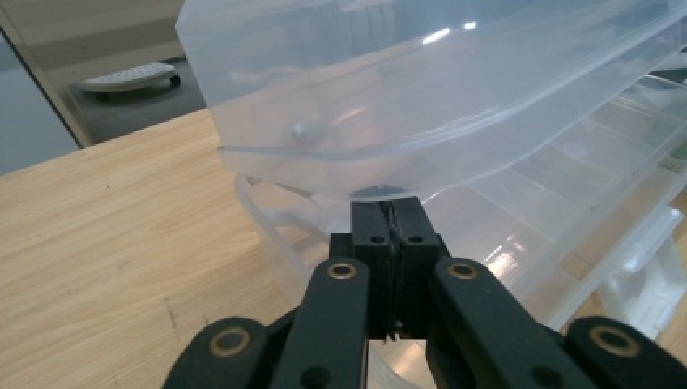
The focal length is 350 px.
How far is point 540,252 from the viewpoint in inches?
11.52

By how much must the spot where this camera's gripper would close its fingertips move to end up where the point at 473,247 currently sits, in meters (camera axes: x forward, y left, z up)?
(0.182, -0.100, -0.037)

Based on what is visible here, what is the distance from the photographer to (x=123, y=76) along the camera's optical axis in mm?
1653

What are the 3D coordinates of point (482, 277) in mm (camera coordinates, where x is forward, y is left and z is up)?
(70, -27, -17)

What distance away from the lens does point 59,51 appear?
1.094m

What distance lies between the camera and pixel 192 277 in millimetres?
287

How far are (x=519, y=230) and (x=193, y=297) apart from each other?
0.913 ft

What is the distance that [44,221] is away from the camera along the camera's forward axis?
0.333 meters

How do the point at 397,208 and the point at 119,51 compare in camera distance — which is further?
the point at 119,51

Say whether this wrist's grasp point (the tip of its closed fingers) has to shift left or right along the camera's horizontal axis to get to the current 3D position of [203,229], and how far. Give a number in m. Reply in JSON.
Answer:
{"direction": "left", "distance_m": 0.140}

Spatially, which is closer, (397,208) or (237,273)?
(397,208)

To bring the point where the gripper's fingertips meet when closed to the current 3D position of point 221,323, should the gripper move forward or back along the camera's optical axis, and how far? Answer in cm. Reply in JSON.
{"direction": "back", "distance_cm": 5.4}

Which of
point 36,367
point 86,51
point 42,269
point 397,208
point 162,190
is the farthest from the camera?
point 86,51

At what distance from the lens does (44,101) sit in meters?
1.114

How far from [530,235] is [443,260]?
26.9 cm

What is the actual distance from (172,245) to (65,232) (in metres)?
0.107

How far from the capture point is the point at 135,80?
1.665m

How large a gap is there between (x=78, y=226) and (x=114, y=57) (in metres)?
1.135

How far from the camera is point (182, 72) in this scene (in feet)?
6.255

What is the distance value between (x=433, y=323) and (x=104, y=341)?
270 millimetres

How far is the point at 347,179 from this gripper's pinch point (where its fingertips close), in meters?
0.016

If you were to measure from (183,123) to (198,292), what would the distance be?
10.32 inches

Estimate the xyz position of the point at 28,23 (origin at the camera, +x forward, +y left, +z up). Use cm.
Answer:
(102.0, 92.0, 49.7)

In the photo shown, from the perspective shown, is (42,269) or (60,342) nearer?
(60,342)

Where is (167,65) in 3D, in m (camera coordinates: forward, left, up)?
(1.766, 0.892, 0.650)

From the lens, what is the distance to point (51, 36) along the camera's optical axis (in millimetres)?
1065

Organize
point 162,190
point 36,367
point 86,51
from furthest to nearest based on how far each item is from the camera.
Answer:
point 86,51
point 162,190
point 36,367
